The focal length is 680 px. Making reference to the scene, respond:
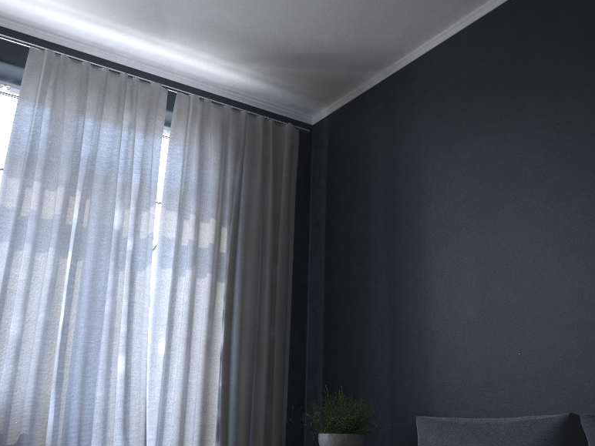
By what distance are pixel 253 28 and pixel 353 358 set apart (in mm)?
2080

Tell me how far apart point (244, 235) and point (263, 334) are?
64 cm

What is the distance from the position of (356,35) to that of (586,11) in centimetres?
137

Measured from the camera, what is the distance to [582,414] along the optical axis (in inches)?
97.7

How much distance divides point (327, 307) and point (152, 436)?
4.52ft

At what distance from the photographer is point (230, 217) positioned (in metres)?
4.36

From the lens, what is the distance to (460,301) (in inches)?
138

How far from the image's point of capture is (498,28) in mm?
3643

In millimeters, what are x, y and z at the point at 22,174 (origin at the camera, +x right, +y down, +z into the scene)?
(-1467, -260, 3695)

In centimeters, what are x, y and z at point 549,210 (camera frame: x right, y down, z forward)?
(117, -6, 313)

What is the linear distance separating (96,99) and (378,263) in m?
1.94

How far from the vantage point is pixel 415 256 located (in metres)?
3.88

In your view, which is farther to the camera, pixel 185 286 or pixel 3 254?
pixel 185 286

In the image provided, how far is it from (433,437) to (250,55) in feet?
8.47

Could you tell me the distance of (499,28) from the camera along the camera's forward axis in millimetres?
3640

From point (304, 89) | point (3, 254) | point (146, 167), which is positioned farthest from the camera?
point (304, 89)

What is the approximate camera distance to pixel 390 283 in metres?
4.02

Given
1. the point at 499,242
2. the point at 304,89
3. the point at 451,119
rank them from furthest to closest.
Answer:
the point at 304,89, the point at 451,119, the point at 499,242

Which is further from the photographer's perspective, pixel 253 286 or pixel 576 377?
pixel 253 286

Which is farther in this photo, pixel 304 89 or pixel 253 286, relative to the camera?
pixel 304 89

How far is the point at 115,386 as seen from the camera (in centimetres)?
365

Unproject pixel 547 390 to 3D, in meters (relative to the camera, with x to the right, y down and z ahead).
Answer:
(1.09, 0.73, 2.97)

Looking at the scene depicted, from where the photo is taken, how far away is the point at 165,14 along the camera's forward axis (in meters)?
3.96
